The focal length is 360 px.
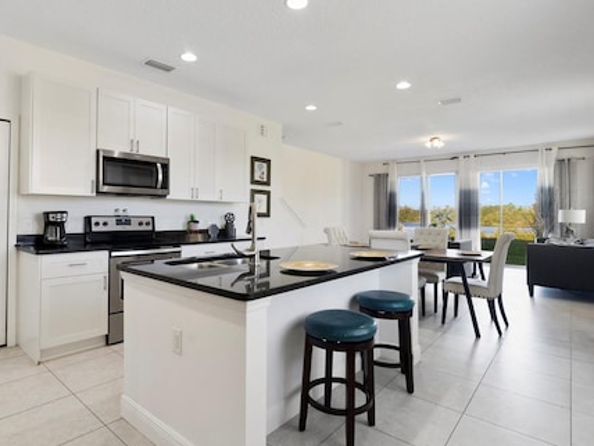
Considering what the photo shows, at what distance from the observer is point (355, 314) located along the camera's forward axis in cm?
193

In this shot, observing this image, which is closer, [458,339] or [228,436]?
[228,436]

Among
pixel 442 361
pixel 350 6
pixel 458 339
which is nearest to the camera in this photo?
pixel 350 6

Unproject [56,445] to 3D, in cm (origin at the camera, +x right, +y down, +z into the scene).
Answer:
(-120, 110, 177)

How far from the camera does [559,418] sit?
6.96ft

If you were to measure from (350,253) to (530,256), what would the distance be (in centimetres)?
396

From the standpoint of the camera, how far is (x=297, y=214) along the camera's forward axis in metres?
7.62

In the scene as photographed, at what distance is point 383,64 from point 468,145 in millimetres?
4524

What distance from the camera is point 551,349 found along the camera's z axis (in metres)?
3.21

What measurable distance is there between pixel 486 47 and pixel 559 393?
268 cm

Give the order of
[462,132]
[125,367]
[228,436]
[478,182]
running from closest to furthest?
[228,436], [125,367], [462,132], [478,182]

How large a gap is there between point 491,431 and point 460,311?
2672mm

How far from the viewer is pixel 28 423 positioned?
1.94 metres

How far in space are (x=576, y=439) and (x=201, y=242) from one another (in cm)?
327

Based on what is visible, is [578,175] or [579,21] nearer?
[579,21]

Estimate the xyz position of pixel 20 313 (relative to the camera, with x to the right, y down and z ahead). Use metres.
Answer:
(-2.36, 0.76, 2.99)

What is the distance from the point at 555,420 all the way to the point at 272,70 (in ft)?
11.3

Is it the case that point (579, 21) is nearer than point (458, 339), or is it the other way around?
point (579, 21)

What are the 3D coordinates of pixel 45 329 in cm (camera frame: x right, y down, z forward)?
(-194, 82, 272)

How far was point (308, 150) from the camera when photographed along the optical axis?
7.97 m

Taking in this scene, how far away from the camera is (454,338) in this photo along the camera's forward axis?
3.48m

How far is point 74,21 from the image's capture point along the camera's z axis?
2.65m

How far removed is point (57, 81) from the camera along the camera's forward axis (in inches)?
118
